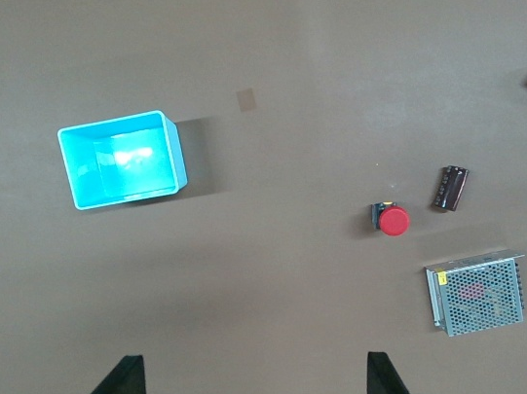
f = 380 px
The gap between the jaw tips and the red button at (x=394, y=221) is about 36.5 centimeters.
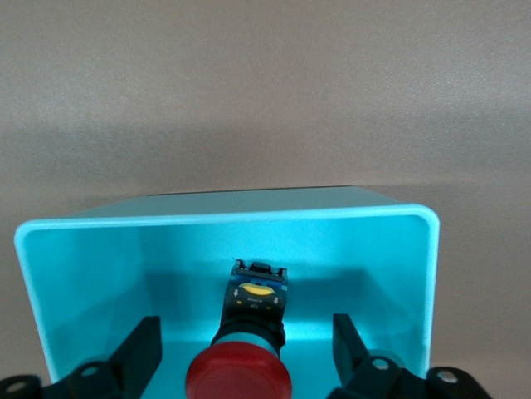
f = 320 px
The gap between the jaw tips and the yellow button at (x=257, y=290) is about 2.8 centimeters.
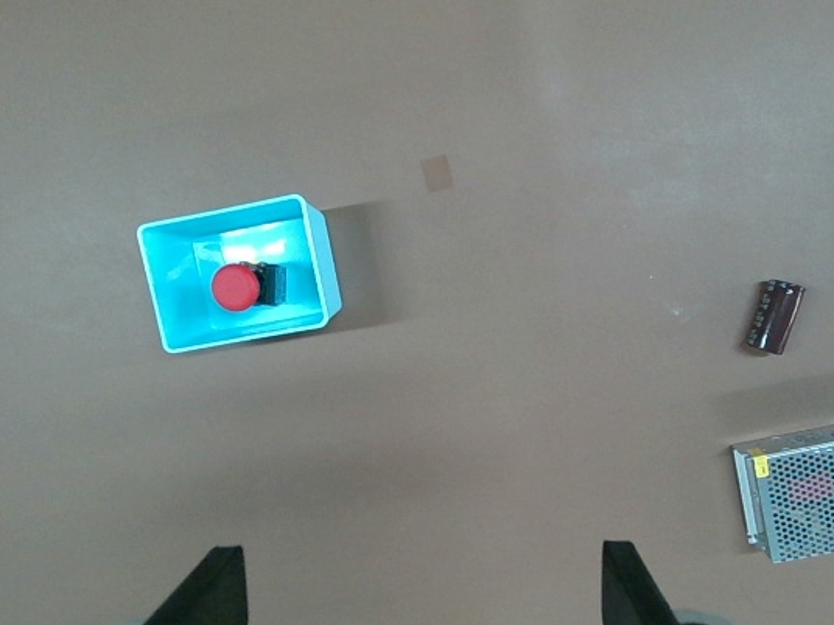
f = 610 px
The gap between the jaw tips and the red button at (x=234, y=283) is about 37.6 centimeters.
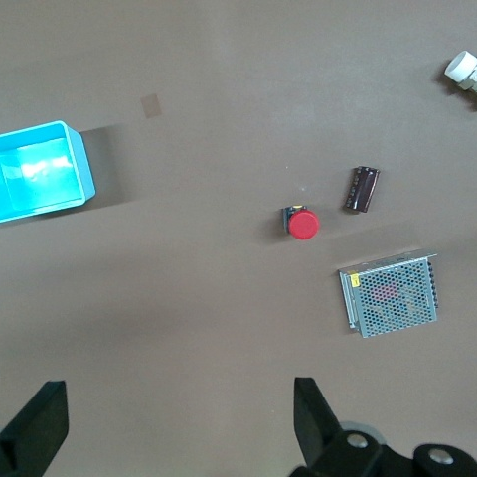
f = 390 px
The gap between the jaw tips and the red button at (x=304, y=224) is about 36.7 centimeters.
